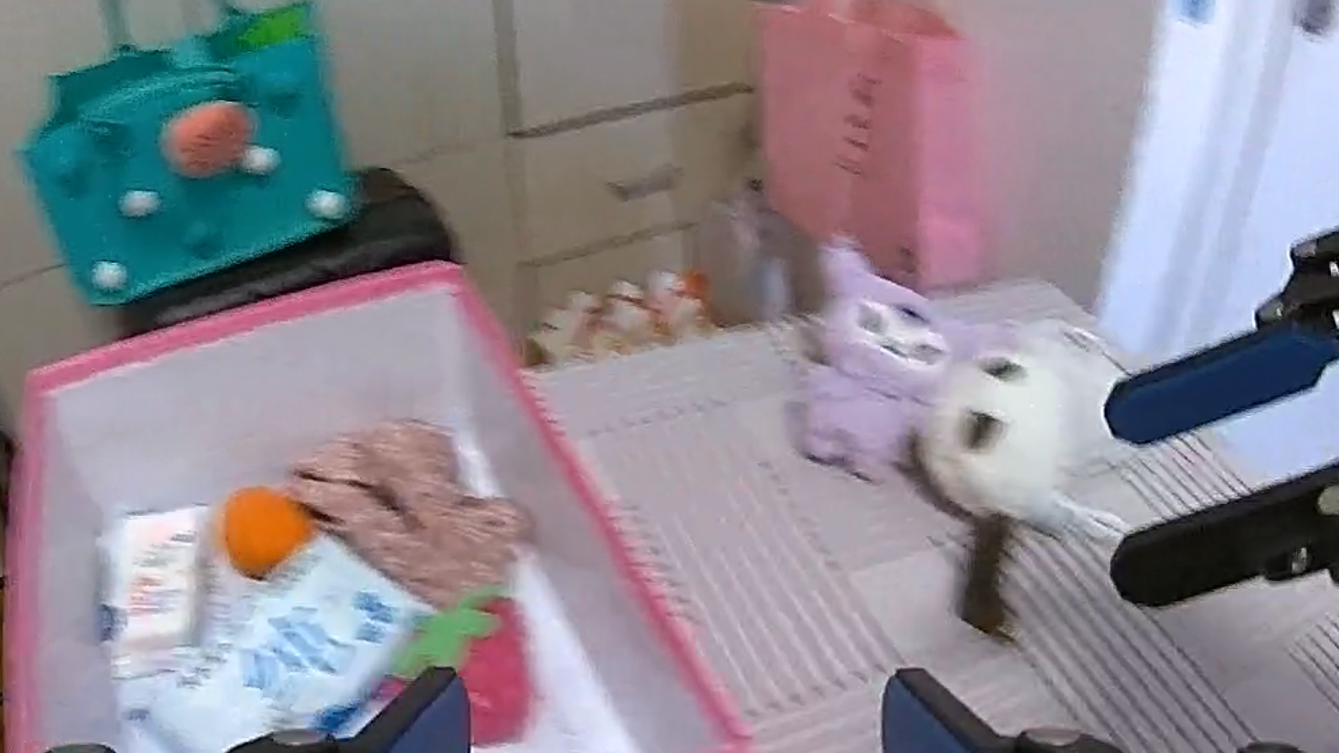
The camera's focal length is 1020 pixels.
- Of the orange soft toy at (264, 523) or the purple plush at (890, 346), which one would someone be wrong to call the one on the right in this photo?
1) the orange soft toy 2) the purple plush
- 1) the orange soft toy
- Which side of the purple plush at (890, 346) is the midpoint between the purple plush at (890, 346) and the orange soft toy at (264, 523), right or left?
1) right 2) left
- 2) left
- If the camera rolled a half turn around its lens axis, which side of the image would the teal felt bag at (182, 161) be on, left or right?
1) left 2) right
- 2) right
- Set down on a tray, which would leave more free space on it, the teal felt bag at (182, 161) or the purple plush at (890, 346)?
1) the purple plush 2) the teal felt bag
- 1) the purple plush
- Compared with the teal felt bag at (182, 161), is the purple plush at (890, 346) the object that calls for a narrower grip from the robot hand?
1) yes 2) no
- 1) yes
